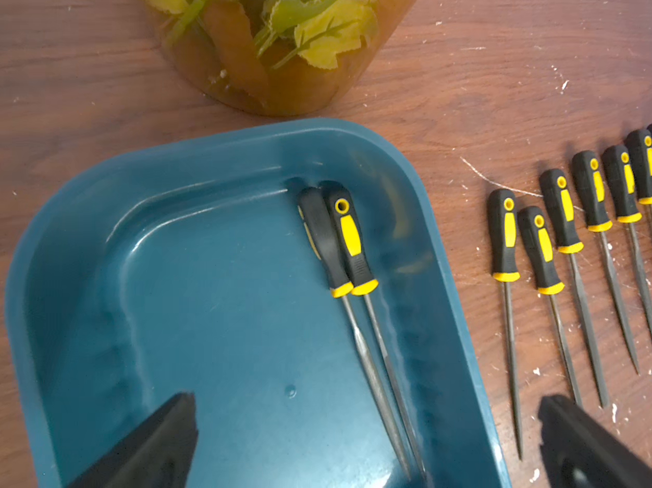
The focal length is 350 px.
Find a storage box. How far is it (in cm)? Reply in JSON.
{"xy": [213, 296], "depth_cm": 19.4}
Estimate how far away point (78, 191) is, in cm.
12.6
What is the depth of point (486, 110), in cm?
27.8
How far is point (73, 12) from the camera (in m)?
0.197
